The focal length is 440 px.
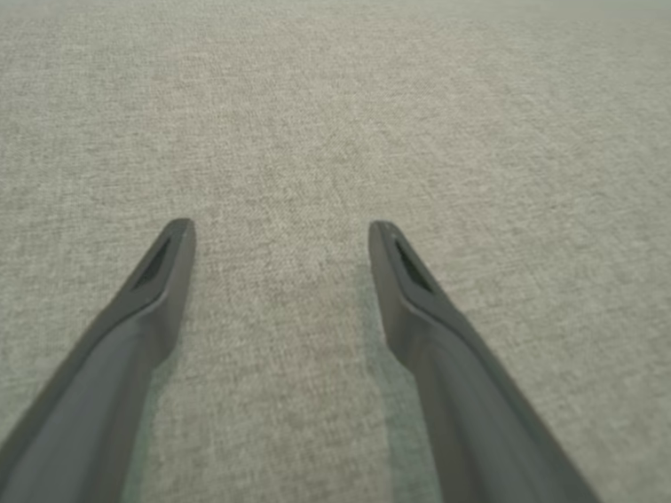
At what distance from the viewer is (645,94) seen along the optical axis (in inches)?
8.32

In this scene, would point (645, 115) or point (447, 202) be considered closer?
point (447, 202)

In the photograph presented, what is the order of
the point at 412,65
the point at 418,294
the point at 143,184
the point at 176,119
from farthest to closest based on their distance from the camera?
the point at 412,65 → the point at 176,119 → the point at 143,184 → the point at 418,294

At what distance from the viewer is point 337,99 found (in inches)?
6.44

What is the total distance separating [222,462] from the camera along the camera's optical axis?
0.081 meters

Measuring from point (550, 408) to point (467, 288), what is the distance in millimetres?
31

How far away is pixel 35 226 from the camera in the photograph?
0.101m

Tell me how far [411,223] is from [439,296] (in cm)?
4.4

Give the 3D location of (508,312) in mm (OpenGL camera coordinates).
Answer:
(41, -14, -115)

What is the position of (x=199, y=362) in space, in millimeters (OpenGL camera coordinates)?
(-29, -23, -90)

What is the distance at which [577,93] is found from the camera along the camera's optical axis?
0.198 meters

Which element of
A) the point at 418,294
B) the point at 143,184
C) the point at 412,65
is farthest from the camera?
the point at 412,65

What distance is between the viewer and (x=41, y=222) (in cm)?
10.2

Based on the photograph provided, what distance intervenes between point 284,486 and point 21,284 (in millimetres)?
72

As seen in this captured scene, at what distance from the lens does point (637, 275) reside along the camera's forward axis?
0.131 metres

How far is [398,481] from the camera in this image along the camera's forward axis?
0.086m

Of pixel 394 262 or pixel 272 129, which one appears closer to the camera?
pixel 394 262

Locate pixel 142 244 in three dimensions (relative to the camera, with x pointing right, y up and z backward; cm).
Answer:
(-4.9, 0.2, -10.5)

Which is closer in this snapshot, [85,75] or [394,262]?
[394,262]

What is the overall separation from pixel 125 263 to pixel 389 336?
64 millimetres

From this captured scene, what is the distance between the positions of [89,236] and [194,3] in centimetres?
17.9

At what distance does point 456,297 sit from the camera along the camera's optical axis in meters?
0.114

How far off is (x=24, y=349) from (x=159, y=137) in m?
0.076
